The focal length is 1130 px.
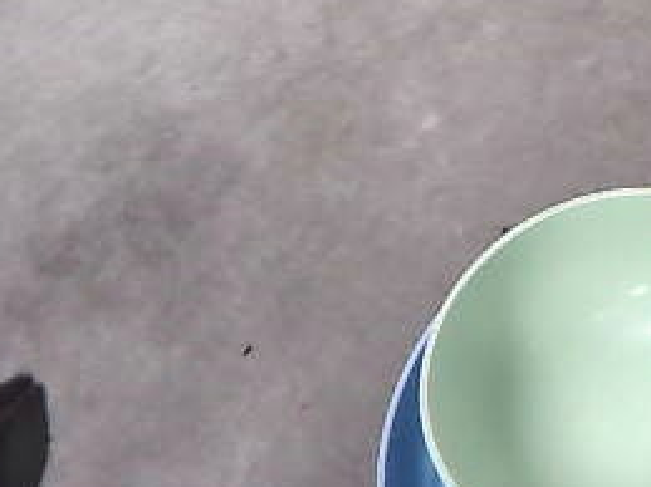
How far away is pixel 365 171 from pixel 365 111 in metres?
0.039

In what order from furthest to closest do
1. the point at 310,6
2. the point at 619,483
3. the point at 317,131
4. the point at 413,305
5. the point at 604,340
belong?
the point at 310,6 → the point at 317,131 → the point at 413,305 → the point at 604,340 → the point at 619,483

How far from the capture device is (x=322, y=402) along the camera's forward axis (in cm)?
46.7

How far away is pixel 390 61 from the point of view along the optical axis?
0.567 meters

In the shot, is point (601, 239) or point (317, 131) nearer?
point (601, 239)

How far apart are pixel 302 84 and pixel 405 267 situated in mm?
141

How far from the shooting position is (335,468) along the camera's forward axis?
0.448m

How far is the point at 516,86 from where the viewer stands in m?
0.523

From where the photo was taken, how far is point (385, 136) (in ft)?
1.766

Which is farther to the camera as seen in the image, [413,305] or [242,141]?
[242,141]

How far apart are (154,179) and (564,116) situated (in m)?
0.212

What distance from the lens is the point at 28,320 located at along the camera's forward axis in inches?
22.12

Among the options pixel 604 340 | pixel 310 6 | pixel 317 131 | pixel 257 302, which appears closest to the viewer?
pixel 604 340

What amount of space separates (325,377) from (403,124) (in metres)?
0.134

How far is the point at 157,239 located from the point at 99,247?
0.032 m

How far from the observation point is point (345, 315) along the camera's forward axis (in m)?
0.486

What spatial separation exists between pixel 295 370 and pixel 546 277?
12.2cm

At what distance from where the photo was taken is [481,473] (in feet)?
1.253

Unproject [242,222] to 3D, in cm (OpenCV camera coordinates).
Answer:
(-3.9, -1.0, 54.2)

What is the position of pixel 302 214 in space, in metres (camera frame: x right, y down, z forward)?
(-0.010, -0.013, 0.530)

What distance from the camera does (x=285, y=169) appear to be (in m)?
0.551

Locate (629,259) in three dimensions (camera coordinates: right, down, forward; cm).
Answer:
(11.1, 0.7, 40.8)

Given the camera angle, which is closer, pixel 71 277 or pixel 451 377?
pixel 451 377
